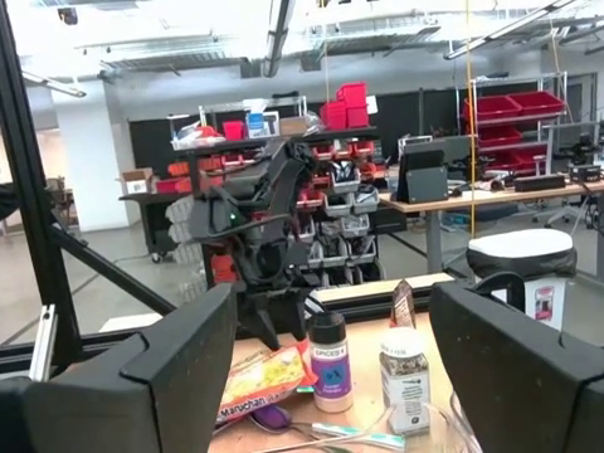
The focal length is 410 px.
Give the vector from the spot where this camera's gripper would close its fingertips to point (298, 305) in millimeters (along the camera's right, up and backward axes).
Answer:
(-13, -94, -475)

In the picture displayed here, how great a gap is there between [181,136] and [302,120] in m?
0.893

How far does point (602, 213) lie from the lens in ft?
8.606

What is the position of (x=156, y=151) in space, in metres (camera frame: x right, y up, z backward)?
(-1.628, 0.838, -4.514)

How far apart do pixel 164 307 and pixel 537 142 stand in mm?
4789

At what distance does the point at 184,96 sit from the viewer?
5.082 meters

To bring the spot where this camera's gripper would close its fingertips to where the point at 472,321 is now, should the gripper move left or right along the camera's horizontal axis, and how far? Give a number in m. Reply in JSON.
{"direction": "right", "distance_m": 0.028}

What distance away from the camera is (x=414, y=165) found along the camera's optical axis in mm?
2294

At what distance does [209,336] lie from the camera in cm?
8.2

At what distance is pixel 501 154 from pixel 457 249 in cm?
188.5

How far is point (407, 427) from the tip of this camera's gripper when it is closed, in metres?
0.384

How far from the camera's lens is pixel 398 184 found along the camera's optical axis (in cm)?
237.0

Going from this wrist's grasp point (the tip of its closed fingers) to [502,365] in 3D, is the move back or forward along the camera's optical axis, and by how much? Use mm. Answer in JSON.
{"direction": "back", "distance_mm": 34}

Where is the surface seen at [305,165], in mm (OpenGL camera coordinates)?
(6, 119, -797)

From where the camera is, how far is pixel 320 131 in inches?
88.86

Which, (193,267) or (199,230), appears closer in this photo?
(199,230)

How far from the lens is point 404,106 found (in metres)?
5.089

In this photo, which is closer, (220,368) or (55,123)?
(220,368)

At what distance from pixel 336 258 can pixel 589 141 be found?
2.150m

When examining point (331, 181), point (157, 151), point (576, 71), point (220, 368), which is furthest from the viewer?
point (576, 71)

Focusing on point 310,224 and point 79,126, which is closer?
point 310,224

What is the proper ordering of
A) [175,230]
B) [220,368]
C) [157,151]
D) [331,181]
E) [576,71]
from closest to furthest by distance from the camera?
1. [220,368]
2. [331,181]
3. [175,230]
4. [157,151]
5. [576,71]

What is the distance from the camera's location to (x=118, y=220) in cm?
517.8

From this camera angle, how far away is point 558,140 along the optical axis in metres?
3.476

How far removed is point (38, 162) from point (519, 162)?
4.754 metres

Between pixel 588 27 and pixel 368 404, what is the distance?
600.9 cm

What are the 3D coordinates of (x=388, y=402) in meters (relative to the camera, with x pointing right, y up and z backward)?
(0.091, -0.186, -0.431)
